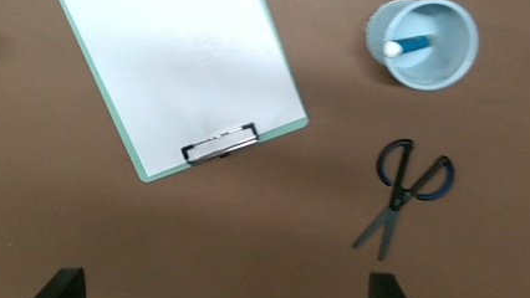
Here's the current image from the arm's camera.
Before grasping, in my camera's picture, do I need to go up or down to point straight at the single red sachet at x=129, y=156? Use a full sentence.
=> I can't answer that: there isn't a single red sachet in the photo.
